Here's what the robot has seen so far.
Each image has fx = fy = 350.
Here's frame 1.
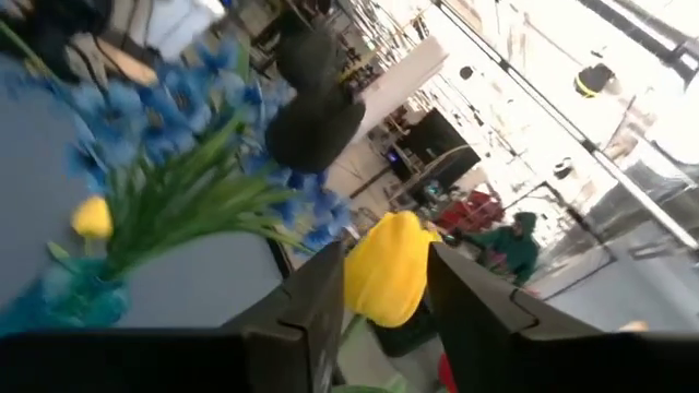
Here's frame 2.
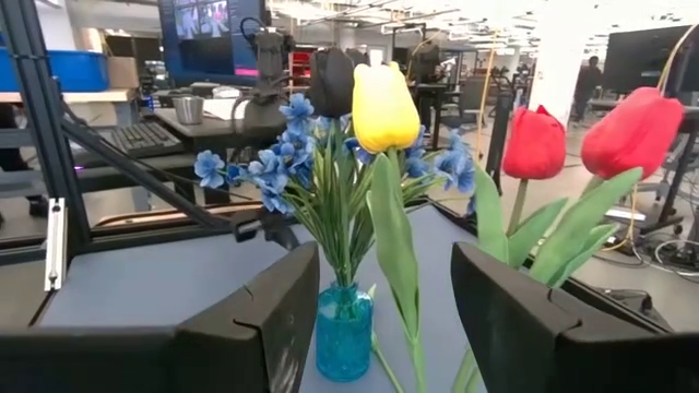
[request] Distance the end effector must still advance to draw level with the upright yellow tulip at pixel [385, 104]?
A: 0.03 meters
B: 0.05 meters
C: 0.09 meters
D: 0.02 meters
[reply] C
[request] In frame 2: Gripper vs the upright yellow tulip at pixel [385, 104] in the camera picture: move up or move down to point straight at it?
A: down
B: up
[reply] B
